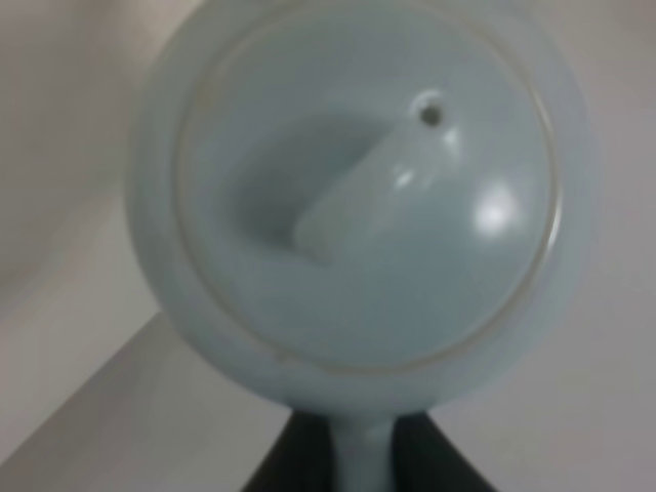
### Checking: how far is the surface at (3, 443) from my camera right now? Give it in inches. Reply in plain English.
Along the camera's viewing axis, the surface at (3, 443) is 11.6 in out.

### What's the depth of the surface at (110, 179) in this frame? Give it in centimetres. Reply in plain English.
The surface at (110, 179) sits 23.4 cm from the camera.

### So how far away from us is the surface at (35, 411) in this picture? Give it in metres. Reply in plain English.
Measured from the camera, the surface at (35, 411) is 0.299 m away.

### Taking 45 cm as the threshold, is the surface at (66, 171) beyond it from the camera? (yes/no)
No

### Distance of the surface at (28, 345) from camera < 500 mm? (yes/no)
Yes

